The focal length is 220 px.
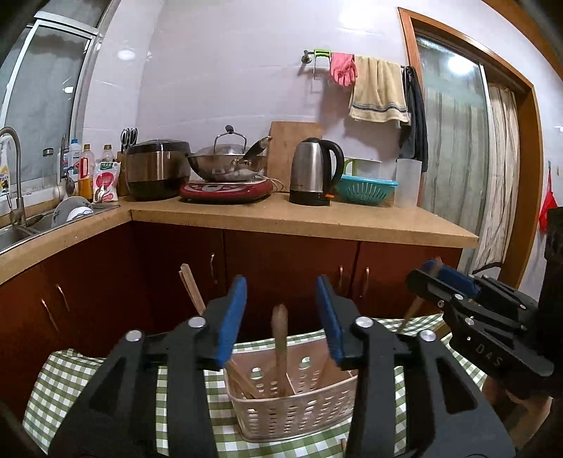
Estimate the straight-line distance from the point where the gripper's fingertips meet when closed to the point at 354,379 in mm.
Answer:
131

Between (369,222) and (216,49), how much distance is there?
1259 mm

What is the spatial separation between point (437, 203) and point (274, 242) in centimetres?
130.9

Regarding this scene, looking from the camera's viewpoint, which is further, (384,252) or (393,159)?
(393,159)

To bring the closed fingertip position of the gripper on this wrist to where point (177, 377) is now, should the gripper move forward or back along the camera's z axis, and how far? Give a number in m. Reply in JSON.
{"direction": "back", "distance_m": 0.081}

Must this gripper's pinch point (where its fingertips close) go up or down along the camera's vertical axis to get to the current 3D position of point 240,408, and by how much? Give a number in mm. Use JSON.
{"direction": "down", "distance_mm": 126}

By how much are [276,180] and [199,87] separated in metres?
0.76

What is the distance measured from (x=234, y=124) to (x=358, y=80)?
2.184ft

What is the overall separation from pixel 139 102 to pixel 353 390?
5.585ft

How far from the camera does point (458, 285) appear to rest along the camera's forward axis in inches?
5.27

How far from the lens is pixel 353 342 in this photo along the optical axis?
2.75 inches

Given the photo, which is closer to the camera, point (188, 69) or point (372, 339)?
point (372, 339)

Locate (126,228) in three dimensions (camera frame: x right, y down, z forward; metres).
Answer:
(-0.521, 0.004, 0.591)

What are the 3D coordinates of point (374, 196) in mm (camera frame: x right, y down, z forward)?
(361, -121, 790)

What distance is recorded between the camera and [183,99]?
3.356 ft

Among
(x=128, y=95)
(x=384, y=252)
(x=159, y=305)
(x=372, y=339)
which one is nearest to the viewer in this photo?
(x=372, y=339)

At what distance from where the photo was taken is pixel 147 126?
1088 millimetres

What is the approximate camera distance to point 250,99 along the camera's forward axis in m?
0.99

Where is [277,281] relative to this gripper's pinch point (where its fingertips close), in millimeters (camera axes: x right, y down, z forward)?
(-13, 116, 467)

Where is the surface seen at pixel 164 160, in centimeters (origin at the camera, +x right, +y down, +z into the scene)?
(-44.8, -25.7, 71.8)

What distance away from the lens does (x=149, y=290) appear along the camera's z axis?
0.69 m

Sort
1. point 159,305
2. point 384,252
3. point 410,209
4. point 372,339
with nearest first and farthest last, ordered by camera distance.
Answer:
point 372,339
point 384,252
point 159,305
point 410,209

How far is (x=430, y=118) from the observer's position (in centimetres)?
108.7

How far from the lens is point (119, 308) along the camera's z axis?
21.25 inches

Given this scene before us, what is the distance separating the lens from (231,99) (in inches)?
39.25

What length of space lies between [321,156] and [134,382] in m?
0.74

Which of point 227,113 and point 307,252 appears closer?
point 307,252
